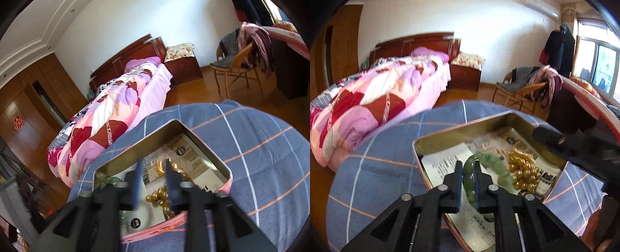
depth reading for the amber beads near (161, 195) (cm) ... 14.5
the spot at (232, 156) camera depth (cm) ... 14.6
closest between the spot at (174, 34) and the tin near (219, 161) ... tin near (219, 161)
